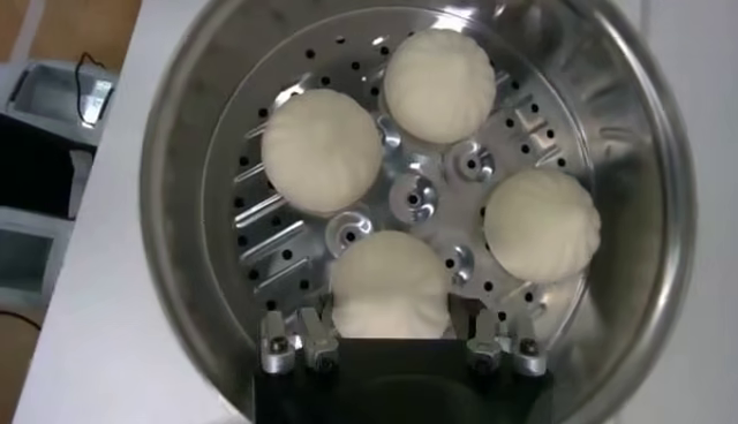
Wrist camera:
How far is the spot at pixel (376, 80) from me, looking through this camera? [millimetres] 272 millimeters
Please determine how far apart the spot at pixel (25, 353) and the spot at pixel (376, 80) are. [millimetres] 1286 millimeters
What distance is the spot at pixel (135, 174) from the camera at? [millimetres] 390 millimeters
Need to know the nearer one: the spot at pixel (585, 92) or the spot at pixel (680, 301). The spot at pixel (680, 301)
So how far away from us is the perforated tray at (416, 199) in this picture? [millimetres] 266 millimeters
Tell me how far into the scene the spot at pixel (194, 339) sits, measured from the camera. [millimetres] 178 millimeters
What is the direct line distance between the spot at pixel (585, 92) and the perforated tray at (416, 199)? [millimetres] 140 millimeters
